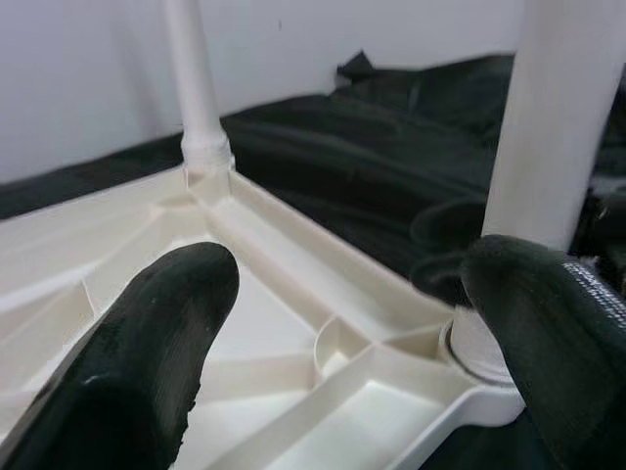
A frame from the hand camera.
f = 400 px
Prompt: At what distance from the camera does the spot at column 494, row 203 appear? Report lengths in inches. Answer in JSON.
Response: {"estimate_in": 7.5}

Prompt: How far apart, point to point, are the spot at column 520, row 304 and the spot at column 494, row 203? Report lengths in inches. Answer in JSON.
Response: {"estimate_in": 4.8}

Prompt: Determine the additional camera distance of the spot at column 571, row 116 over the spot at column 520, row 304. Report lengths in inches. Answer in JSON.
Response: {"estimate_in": 3.0}

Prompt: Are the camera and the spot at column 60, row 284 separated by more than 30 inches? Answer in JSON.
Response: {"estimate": false}

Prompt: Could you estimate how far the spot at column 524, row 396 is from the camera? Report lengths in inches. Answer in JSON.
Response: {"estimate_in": 3.0}

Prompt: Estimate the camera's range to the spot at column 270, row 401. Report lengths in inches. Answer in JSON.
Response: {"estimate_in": 8.4}

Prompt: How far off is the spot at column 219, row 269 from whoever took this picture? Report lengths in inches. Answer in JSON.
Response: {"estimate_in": 3.5}

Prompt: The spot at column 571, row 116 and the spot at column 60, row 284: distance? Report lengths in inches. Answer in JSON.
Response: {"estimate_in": 13.0}

